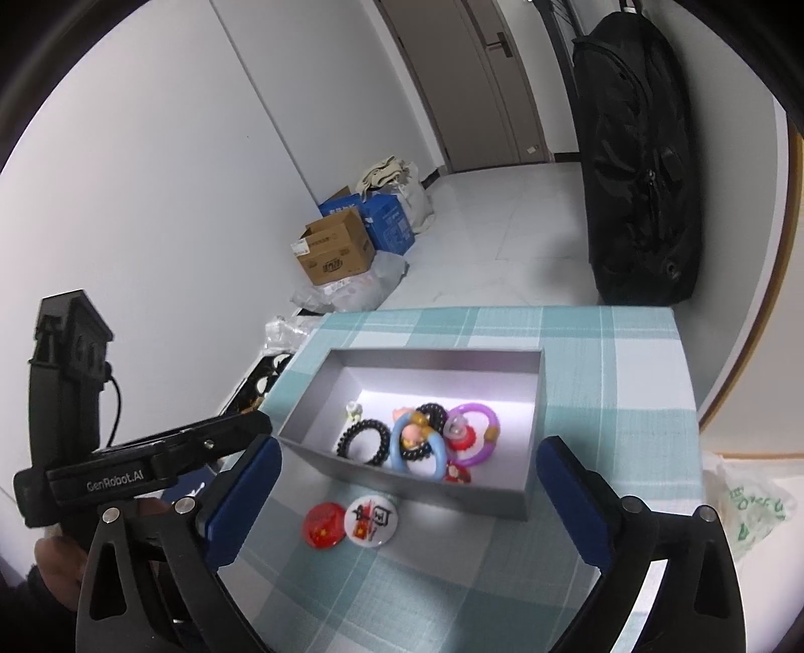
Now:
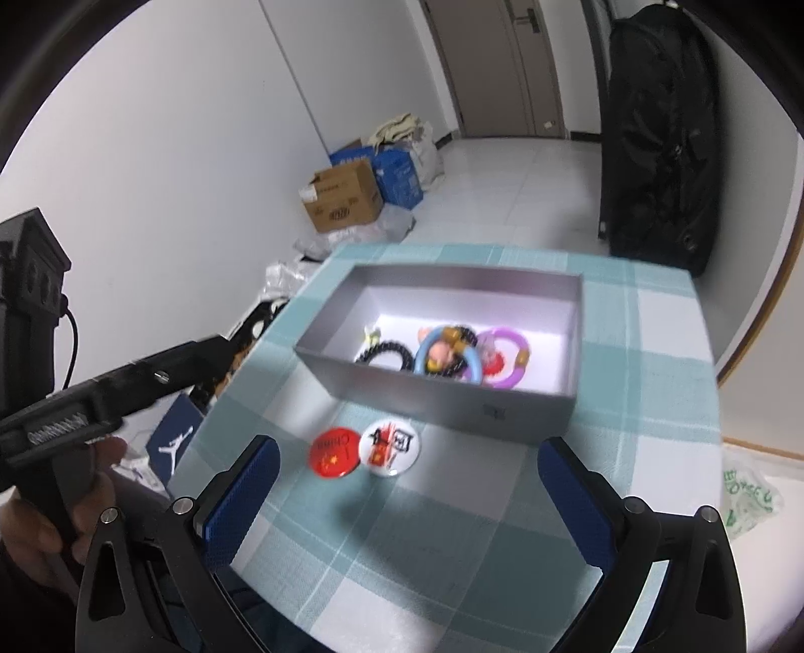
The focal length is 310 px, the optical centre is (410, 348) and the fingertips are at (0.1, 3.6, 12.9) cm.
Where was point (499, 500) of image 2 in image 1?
[469, 569]
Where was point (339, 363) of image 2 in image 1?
[318, 454]
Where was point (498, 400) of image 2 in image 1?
[458, 492]
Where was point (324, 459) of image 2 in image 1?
[315, 531]
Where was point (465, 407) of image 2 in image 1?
[433, 493]
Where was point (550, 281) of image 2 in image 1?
[513, 358]
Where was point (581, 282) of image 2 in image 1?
[542, 356]
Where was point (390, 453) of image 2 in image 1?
[372, 527]
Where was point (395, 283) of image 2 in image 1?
[371, 363]
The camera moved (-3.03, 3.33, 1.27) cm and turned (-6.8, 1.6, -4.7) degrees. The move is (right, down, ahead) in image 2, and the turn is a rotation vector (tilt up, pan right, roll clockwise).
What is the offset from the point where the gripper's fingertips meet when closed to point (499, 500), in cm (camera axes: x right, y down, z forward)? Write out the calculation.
In image 1: (469, 569)
Lens distortion: significant, but it mostly cancels in the depth
Without the rotation = (469, 569) rotated by (6.8, -1.6, 4.7) degrees = (441, 520)
Shift in x = 441 - 499 = -58 px
Pixels from centre = 441 - 410 = 31 px
Depth = (focal length · move right - pixels from centre · move ahead) / shift = (310 · (-3.03) - 31 · 1.27) / (-58) = (-939.3 - 39.37) / (-58) = -978.67 / (-58) = 16.9 cm
Right of the camera ≈ 5.5 cm
Down from the camera ≈ 9.4 cm
Offset = (right, down, depth) - fingertips = (5.5, 9.4, 16.9) - (0.1, 3.6, 12.9) = (5.4, 5.8, 4.0) cm
If I closed now, would that point be between the fingertips? no
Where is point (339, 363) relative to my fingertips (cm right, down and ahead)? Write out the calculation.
In image 1: (318, 454)
Lens distortion: too large to triangulate
Depth by eye ≈ 18.7 cm
Right of the camera = (x - centre x) · depth / focal length = (339 - 410) · 18.7 / 310 = -4.3 cm
Down from the camera = (y - centre y) · depth / focal length = (363 - 348) · 18.7 / 310 = 0.9 cm
Offset = (right, down, depth) - fingertips = (-4.3, 0.9, 18.7) - (0.1, 3.6, 12.9) = (-4.4, -2.7, 5.8) cm
If I closed now, would that point be between the fingertips? no
